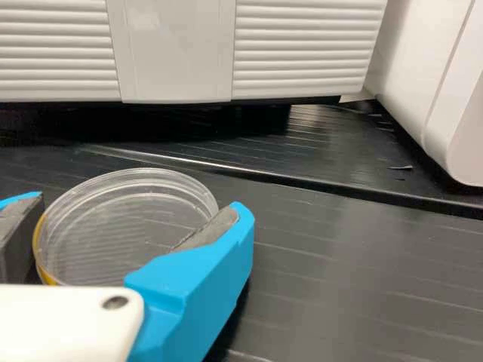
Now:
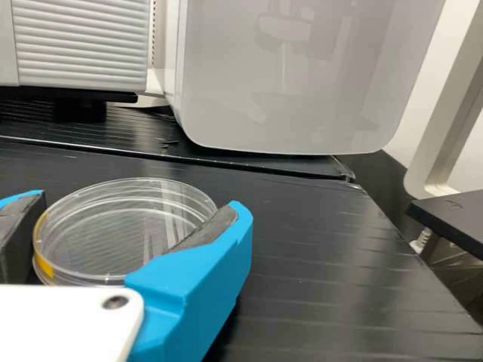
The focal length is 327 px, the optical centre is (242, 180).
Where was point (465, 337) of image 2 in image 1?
out of view
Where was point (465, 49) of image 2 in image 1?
out of view
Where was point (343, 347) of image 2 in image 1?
out of view
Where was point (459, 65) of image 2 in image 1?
out of view
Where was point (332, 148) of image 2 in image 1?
out of view
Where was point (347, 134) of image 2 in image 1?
out of view
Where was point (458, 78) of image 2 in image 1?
out of view
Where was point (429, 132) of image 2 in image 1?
out of view
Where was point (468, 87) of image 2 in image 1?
out of view
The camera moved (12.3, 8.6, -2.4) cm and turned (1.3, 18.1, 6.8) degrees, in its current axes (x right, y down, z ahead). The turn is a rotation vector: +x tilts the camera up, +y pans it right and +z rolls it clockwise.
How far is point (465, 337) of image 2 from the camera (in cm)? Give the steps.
In image 1: out of view, so can't triangulate
Depth ≈ 13.6 cm
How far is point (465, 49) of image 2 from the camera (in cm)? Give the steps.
In image 1: out of view, so can't triangulate
Depth ≈ 23.8 cm
